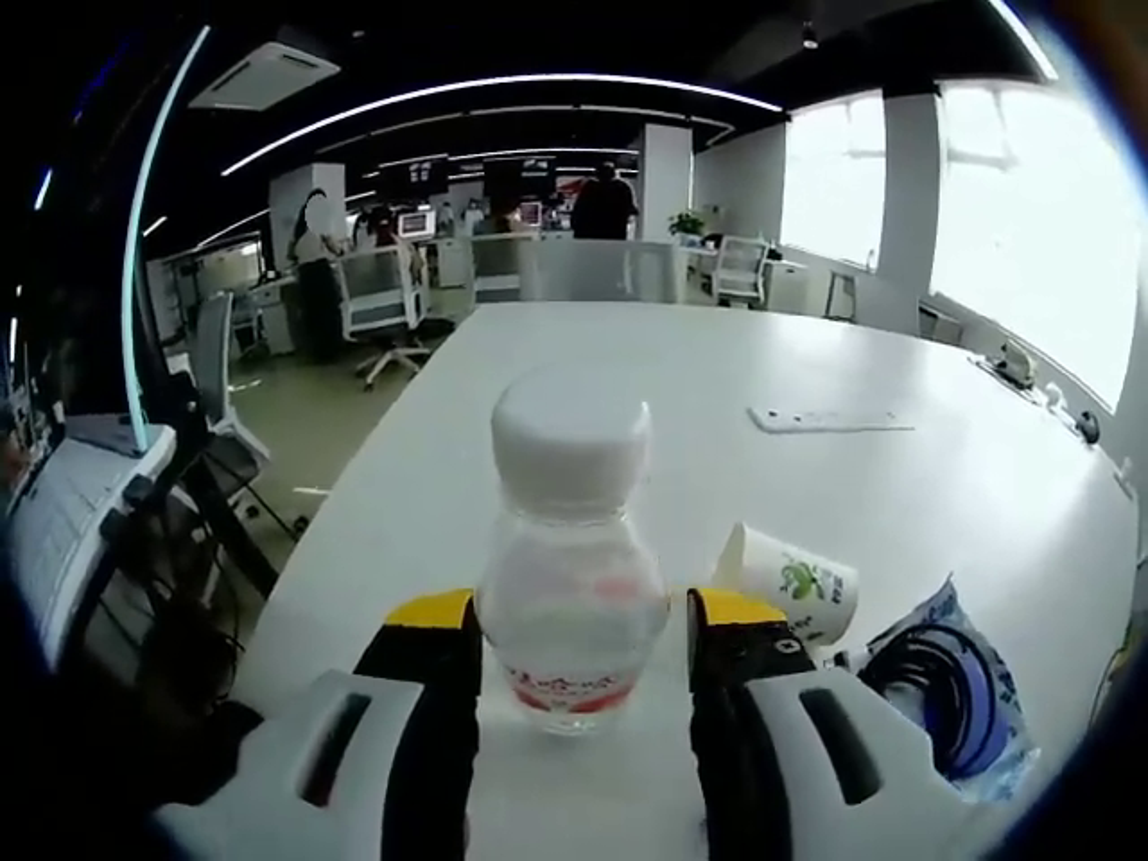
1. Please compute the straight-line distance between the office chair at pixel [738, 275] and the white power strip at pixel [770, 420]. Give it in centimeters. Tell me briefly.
It's about 297.1 centimetres.
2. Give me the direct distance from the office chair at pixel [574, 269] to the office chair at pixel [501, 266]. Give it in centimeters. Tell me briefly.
Around 152.1 centimetres.
